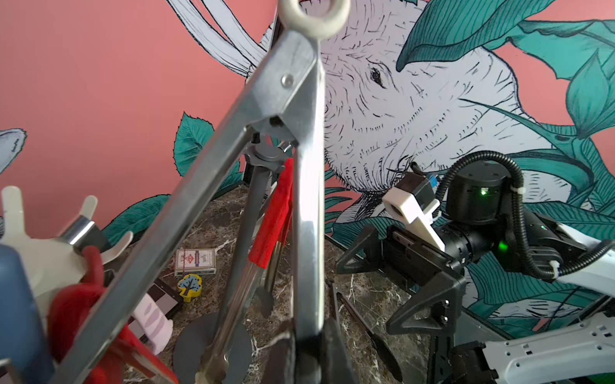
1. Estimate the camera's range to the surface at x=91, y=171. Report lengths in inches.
19.7 inches
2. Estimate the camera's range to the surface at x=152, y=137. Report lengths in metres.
0.586 metres
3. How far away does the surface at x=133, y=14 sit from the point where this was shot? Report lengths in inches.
17.5 inches
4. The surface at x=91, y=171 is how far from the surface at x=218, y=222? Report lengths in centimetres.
32.8 centimetres
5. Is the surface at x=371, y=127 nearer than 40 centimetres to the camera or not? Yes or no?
no
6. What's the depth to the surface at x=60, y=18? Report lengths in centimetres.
36.5 centimetres
